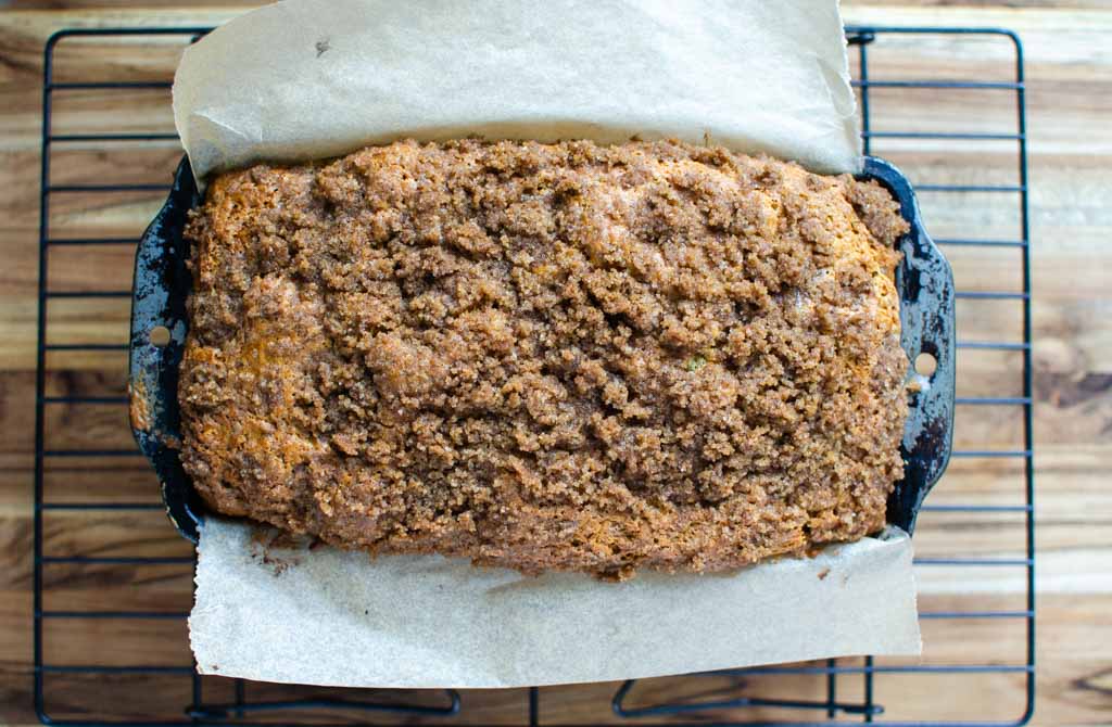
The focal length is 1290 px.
how far between the point at <509, 162> and the dark metal loaf pan at pixel <174, 290>
I need it in inches. Use a full sentence.
The point at <509, 162> and the dark metal loaf pan at pixel <174, 290> sit about 4.7 in from each other.
how far between the point at <893, 533> and the point at <800, 615>
I need it in inches. Use a full sentence.
The point at <893, 533> and the point at <800, 615> sit about 1.7 in from each other.
Please tell me the depth of the dark metal loaf pan at pixel <174, 290> as seen from the camera. I need it in inches. Use a full sentence.
The dark metal loaf pan at pixel <174, 290> lies at roughly 16.6 in from the camera.
Is it more than 10 in from the camera to the point at <800, 615>?
Yes
depth from camera for the point at <893, 533>
I need it in inches. Use a full sentence.
Along the camera's viewing axis, the point at <893, 533> is 17.2 in out.
What is the distance between the camera and the point at <737, 560> (inches)? Use a full sentence.
The photo places the point at <737, 560> at a depth of 16.5 in.
